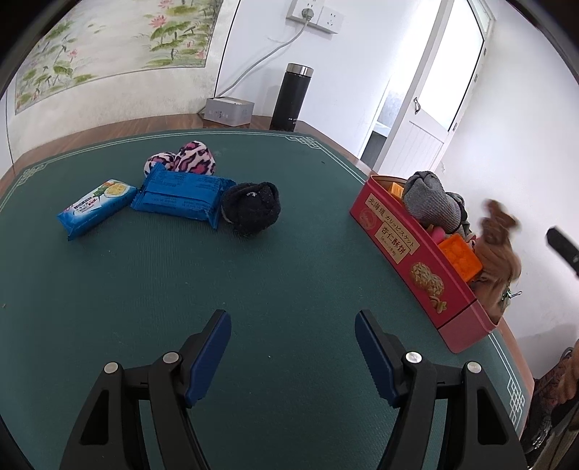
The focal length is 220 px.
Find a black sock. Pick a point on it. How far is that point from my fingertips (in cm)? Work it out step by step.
Where the fingertips would meet: pixel (292, 312), depth ≈ 13.1 cm
Black sock: pixel (252, 208), depth ≈ 19.3 cm
Ahead = object depth − fingertip depth = 19.3 − 13.1 = 6.2 cm
Right of the fingertips ≈ -3.6 cm
Down from the fingertips ≈ -7.6 cm
Distance = √(ahead² + right² + down²) = √(6.2² + (-3.6)² + (-7.6)²) = 10.4 cm
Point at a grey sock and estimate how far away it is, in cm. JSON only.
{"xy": [431, 203], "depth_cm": 20.3}
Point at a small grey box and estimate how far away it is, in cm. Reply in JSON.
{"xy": [230, 112], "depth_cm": 44.0}
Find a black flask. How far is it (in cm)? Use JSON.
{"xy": [291, 98], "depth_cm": 47.2}
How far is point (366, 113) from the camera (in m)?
0.760
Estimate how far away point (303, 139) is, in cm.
49.4
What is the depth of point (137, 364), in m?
0.108
